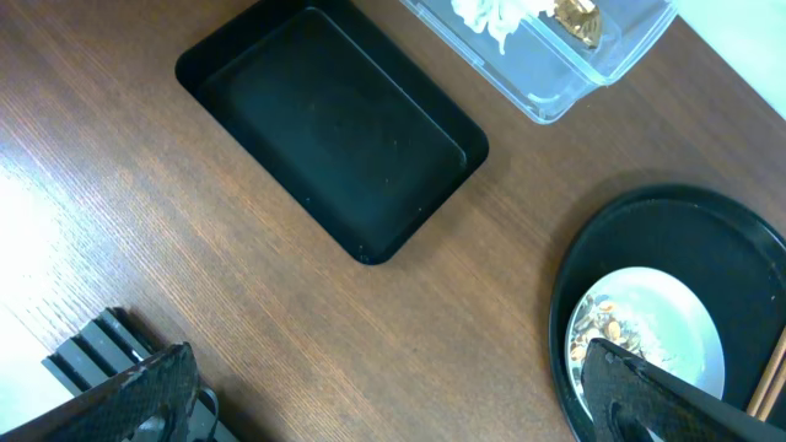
distance from camera to the black tray @ (364, 140) (mm):
427
the black tray @ (364, 140) horizontal offset from tool tip (mm; positive means right):
-32
